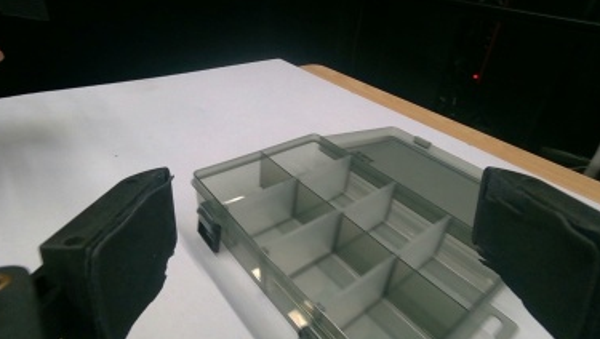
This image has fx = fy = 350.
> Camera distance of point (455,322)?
Approx. 19.1 cm
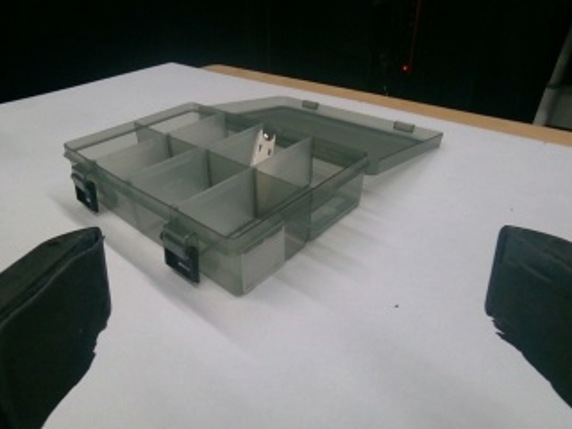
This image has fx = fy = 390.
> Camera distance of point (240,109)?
Approx. 46.7 cm
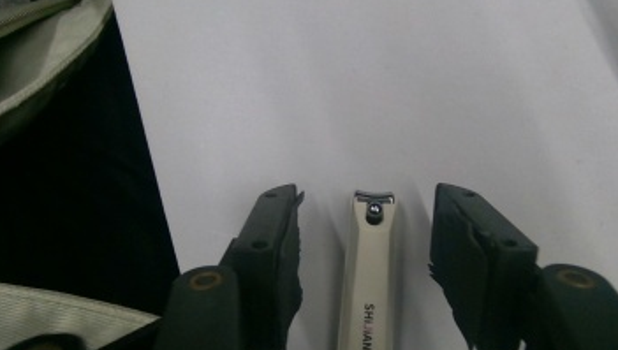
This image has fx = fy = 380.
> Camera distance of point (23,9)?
Approx. 23.6 cm
